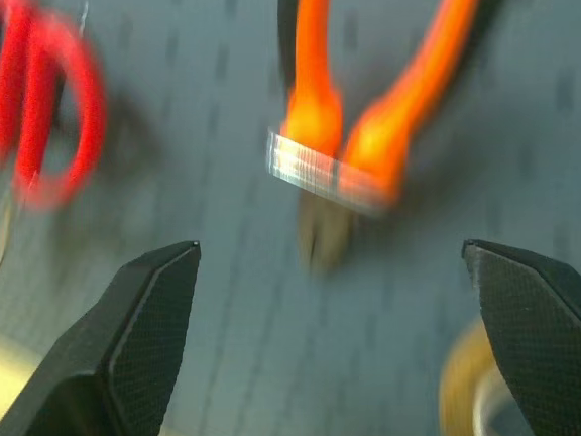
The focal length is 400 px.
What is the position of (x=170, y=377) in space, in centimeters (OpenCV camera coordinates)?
(-2.4, 3.3, 8.1)

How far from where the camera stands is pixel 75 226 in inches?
8.84

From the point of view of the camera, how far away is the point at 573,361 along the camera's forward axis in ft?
0.21

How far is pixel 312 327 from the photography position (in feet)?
0.65

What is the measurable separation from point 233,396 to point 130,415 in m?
0.19

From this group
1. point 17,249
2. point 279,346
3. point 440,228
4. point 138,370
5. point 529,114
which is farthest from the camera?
point 17,249

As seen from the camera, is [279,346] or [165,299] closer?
[165,299]

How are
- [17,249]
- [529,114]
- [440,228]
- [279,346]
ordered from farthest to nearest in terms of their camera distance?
[17,249] > [279,346] > [440,228] > [529,114]

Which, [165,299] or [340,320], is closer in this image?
[165,299]

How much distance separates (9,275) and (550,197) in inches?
12.67

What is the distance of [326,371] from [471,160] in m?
0.13

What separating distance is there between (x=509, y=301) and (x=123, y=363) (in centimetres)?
7.5

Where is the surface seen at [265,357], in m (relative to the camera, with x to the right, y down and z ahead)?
(-0.013, 0.076, 0.217)

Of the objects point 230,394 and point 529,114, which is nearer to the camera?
point 529,114

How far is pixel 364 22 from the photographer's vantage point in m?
0.13

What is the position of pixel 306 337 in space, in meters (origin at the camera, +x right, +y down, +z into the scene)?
(0.008, 0.060, 0.201)

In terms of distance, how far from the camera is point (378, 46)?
131 millimetres

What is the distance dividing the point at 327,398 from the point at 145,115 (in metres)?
0.17

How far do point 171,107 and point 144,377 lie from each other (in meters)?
0.13

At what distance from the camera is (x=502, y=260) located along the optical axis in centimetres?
8.5

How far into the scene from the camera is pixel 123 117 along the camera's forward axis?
0.18m

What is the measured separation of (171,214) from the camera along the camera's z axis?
7.70 inches

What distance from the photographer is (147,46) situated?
0.539ft
